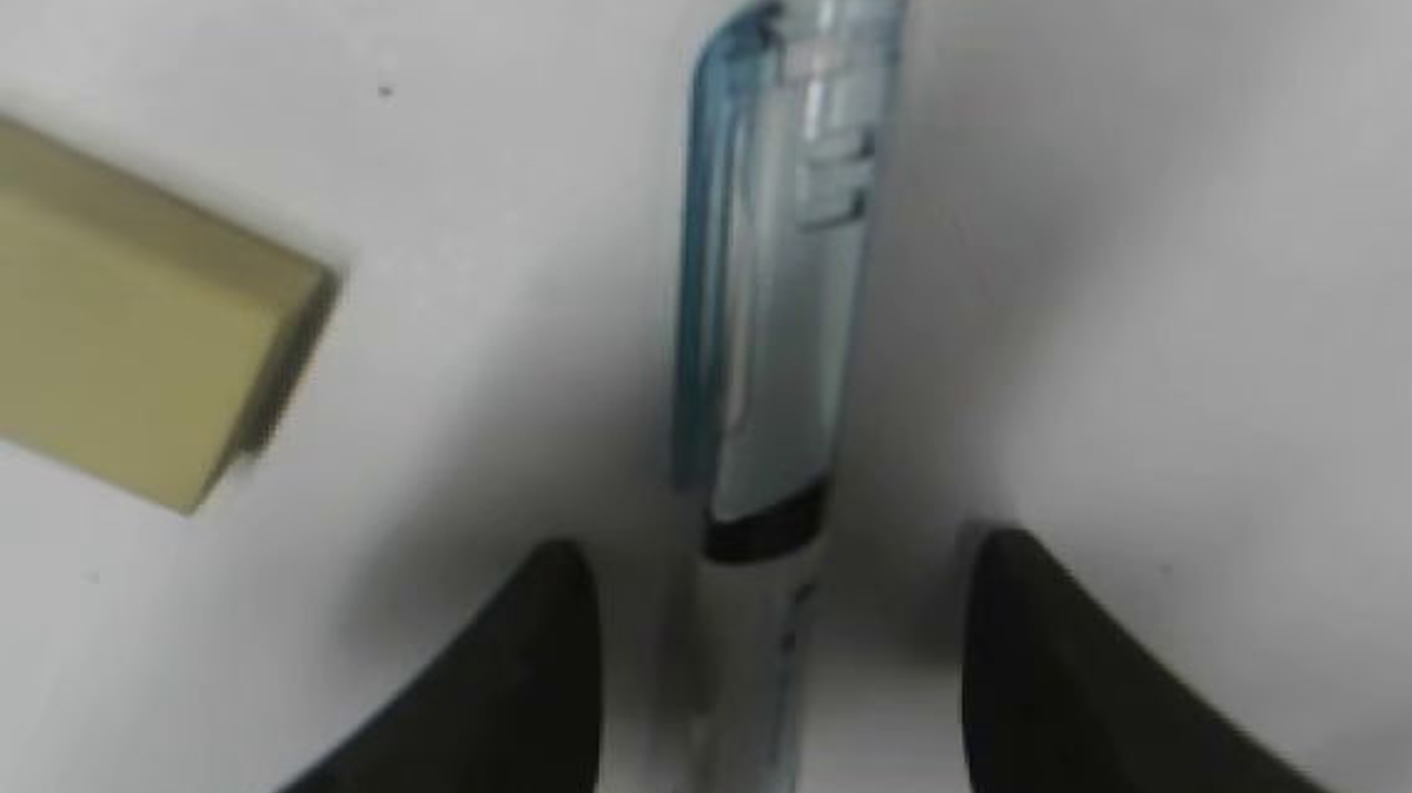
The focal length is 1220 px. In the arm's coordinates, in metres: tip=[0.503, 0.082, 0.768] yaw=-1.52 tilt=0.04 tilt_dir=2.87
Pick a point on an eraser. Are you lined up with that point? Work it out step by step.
Eraser: at (137, 351)
Going straight down, the gripper lands at: (789, 635)
Offset right in the picture: about -0.048 m
Offset up in the picture: about 0.037 m
Picture right, in the arm's axes = (cos(yaw), sin(yaw)) = (cos(-1.52), sin(-1.52)) = (0.051, -0.999)
Picture up, in the arm's axes = (-sin(yaw), cos(yaw)) = (0.999, 0.051)
Move = offset right * picture right + offset up * picture up = -0.048 * (0.051, -0.999) + 0.037 * (0.999, 0.051) = (0.035, 0.050) m
Goal = tip + move = (0.503, 0.082) + (0.035, 0.050) = (0.538, 0.132) m
Distance to move = sqrt(0.035^2 + 0.050^2) = 0.061 m
Lined up (within 0.02 m)? 0.061 >= 0.02, so no
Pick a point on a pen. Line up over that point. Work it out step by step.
Pen: at (774, 428)
Going straight down, the gripper lands at: (789, 635)
Offset right in the picture: about -0.001 m
Offset up in the picture: about 0.031 m
Picture right, in the arm's axes = (cos(yaw), sin(yaw)) = (cos(-1.52), sin(-1.52)) = (0.051, -0.999)
Picture up, in the arm's axes = (-sin(yaw), cos(yaw)) = (0.999, 0.051)
Move = offset right * picture right + offset up * picture up = -0.001 * (0.051, -0.999) + 0.031 * (0.999, 0.051) = (0.031, 0.003) m
Goal = tip + move = (0.503, 0.082) + (0.031, 0.003) = (0.534, 0.085) m
Distance to move = sqrt(0.031^2 + 0.003^2) = 0.031 m
Lined up before moving (within 0.02 m)? 0.031 >= 0.02, so no
